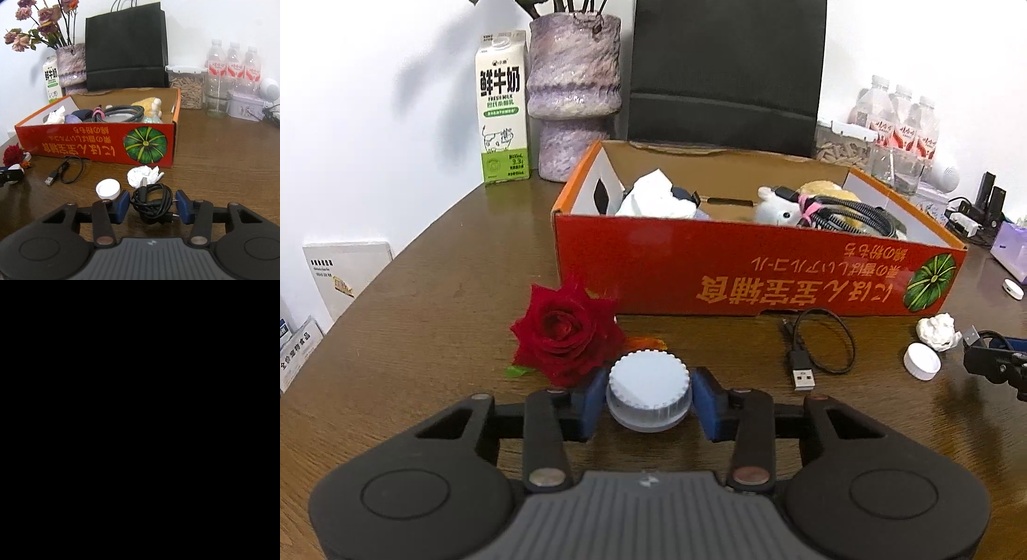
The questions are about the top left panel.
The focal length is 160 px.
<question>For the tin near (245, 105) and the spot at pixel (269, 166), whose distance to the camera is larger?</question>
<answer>tin near (245, 105)</answer>
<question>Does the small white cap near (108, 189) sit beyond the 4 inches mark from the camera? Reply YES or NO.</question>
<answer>YES.</answer>
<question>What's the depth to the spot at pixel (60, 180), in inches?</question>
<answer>9</answer>
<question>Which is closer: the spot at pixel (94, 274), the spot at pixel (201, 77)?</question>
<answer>spot at pixel (94, 274)</answer>
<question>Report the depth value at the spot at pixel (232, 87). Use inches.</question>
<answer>15</answer>
